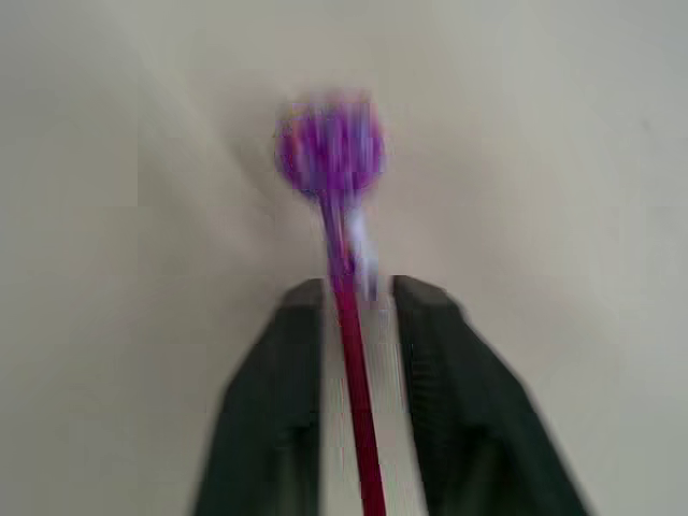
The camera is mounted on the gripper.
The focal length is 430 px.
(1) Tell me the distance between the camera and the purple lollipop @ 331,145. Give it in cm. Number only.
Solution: 10.0
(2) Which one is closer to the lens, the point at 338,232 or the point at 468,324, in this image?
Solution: point at 468,324
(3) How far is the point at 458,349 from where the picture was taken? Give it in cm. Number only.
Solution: 6.9
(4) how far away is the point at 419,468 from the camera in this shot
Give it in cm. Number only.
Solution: 8.0
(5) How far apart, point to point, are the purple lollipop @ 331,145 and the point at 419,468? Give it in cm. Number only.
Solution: 7.1
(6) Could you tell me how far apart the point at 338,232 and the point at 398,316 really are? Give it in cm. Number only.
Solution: 2.6
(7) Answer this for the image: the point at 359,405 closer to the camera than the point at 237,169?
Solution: yes
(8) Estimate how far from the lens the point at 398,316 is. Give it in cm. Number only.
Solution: 8.9
